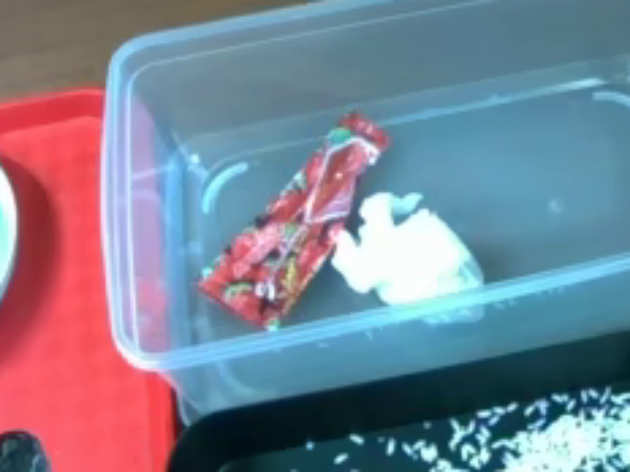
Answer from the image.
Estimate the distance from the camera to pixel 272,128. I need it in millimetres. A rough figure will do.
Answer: In camera coordinates, pixel 272,128 has a depth of 523 mm.
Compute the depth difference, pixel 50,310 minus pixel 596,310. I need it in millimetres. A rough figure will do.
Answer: Compared with pixel 596,310, pixel 50,310 is farther from the lens by 101 mm.
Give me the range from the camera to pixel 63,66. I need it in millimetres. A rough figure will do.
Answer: From the viewpoint of this photo, pixel 63,66 is 600 mm away.
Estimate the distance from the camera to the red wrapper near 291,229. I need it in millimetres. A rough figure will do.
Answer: Looking through the camera, the red wrapper near 291,229 is about 484 mm away.
